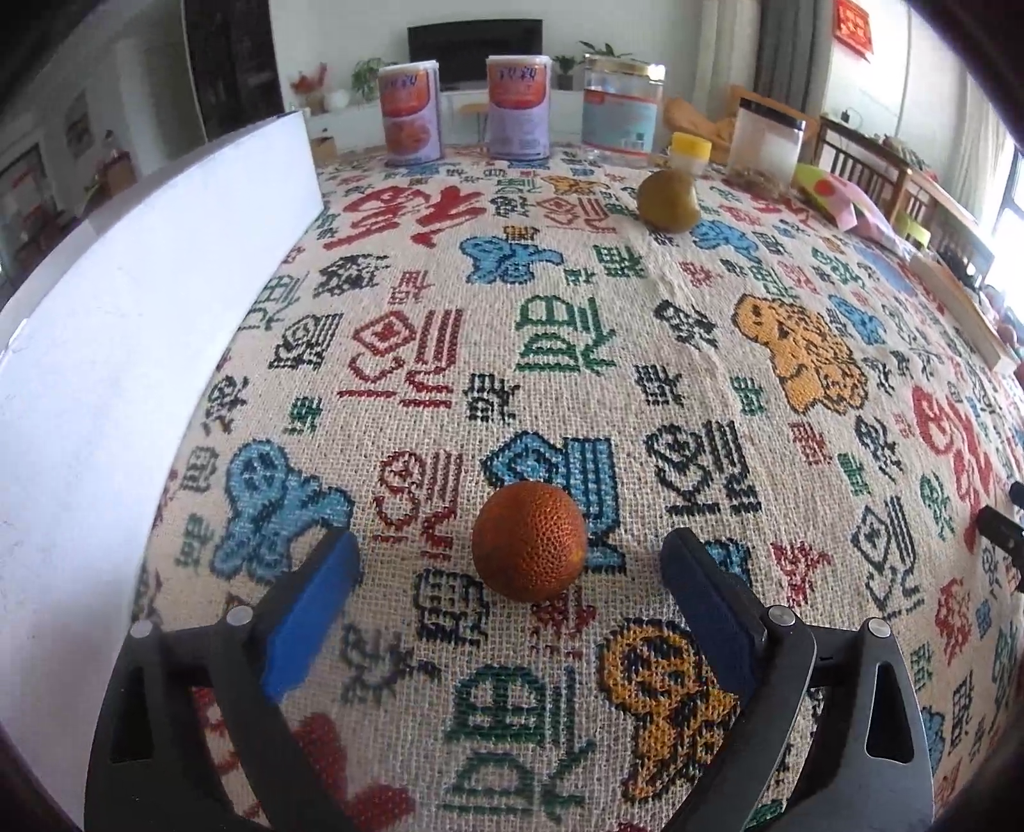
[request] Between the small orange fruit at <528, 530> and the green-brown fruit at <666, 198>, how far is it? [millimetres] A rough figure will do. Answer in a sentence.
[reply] They're about 236 millimetres apart.
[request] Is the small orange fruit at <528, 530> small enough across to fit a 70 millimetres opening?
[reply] Yes
